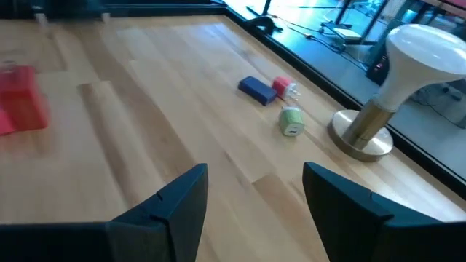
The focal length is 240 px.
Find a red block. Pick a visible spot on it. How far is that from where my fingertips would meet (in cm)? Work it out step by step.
Where the fingertips would meet: at (261, 170), depth ≈ 10.9 cm
Red block: at (22, 98), depth ≈ 24.0 cm
Ahead = object depth - fingertip depth = 24.0 - 10.9 = 13.1 cm
Right of the fingertips ≈ -23.3 cm
Down from the fingertips ≈ -5.1 cm
Total distance = √(ahead² + right² + down²) = √(13.1² + (-23.3)² + (-5.1)²) = 27.2 cm
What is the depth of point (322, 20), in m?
3.635
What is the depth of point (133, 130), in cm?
29.9
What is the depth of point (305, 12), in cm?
373.3
